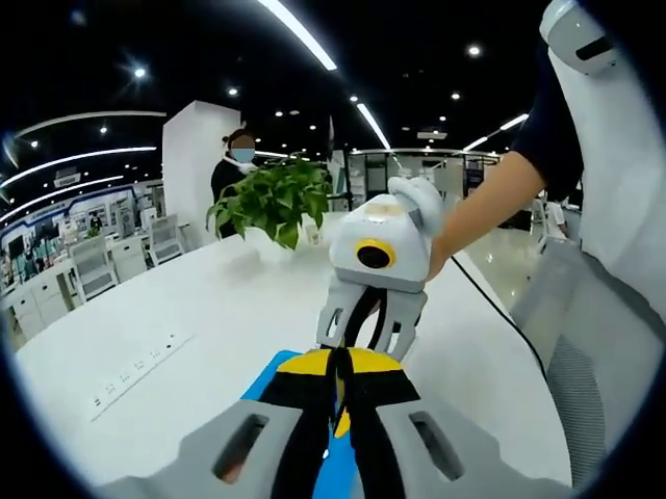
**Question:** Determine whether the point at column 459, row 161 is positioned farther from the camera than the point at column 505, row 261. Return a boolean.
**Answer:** true

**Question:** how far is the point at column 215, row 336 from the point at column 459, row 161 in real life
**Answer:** Estimated: 623 cm.

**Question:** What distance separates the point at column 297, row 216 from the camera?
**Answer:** That's 61 cm.

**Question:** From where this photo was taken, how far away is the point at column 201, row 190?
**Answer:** Approximately 259 cm.

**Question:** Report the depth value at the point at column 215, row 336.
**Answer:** Around 33 cm.

